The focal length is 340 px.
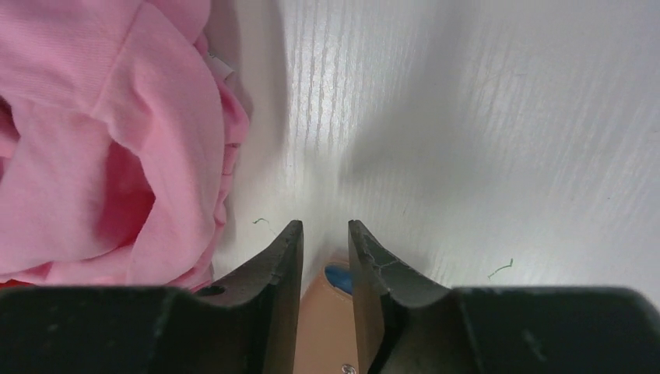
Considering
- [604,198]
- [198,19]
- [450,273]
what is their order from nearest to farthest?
1. [198,19]
2. [604,198]
3. [450,273]

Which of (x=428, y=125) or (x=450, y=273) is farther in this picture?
(x=450, y=273)

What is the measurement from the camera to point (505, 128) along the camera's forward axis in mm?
138

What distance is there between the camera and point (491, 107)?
13.5 centimetres

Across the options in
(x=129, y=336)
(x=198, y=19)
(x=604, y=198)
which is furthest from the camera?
(x=604, y=198)

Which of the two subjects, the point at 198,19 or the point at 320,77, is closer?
the point at 198,19

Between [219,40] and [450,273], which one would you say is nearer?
[219,40]

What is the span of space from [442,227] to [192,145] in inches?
4.81

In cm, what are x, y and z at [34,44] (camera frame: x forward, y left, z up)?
(9.4, 8.3, 4.1)

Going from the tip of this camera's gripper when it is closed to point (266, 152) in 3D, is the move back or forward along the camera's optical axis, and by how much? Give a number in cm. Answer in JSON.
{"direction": "forward", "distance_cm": 2.7}

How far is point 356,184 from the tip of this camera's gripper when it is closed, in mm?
32

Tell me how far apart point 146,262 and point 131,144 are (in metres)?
0.066

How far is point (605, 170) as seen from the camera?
0.443 feet

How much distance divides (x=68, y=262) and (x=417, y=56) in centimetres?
20.4

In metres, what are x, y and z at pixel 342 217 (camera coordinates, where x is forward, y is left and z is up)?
(0.183, -0.008, -0.016)

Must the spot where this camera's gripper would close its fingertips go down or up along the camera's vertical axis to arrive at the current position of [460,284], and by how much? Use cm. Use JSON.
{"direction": "down", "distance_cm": 3.6}

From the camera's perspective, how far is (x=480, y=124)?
0.140 metres

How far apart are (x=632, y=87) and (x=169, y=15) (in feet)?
0.534

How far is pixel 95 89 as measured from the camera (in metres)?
0.099

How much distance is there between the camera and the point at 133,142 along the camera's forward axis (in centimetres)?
11.8

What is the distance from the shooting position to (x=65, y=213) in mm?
145

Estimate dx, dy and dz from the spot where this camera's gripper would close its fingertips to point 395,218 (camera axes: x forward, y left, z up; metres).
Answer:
(0.025, -0.037, 0.001)

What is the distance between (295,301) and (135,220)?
0.324ft

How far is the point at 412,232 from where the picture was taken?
176mm

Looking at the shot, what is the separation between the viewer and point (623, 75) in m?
0.118

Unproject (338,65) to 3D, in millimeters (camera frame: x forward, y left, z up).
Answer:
(144, -4, 53)

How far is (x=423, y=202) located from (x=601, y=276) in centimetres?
9.0
